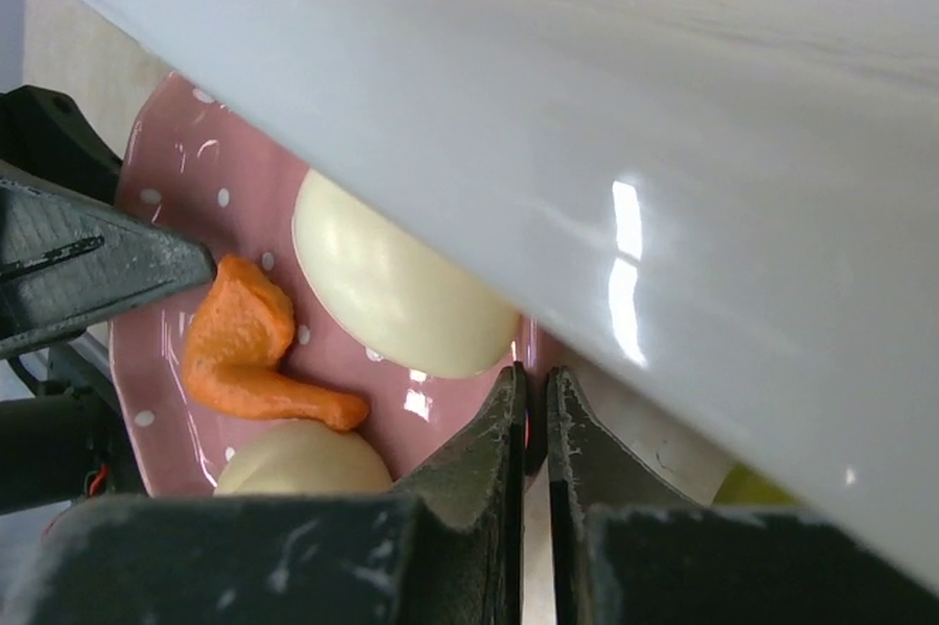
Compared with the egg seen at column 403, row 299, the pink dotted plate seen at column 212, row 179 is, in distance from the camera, farther.
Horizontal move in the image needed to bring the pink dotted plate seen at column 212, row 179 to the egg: right.
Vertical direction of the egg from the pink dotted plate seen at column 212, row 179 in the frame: down
